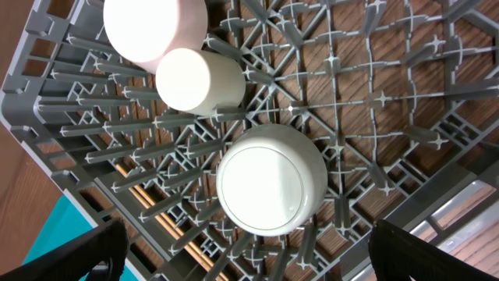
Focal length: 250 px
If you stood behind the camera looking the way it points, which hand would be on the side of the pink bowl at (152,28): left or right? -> left
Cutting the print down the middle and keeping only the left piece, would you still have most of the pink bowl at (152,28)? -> yes
